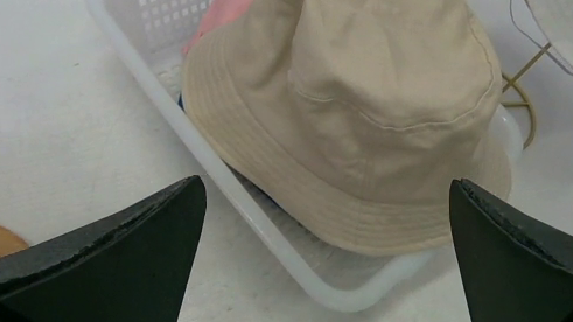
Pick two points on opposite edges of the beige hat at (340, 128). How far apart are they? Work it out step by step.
Real span: about 19.6 cm
Edges: (268, 194), (471, 12)
Span in the image = sqrt((471 - 268)^2 + (194 - 12)^2) = 273 px
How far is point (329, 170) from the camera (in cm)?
30.7
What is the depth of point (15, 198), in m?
0.370
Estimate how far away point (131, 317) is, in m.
0.098
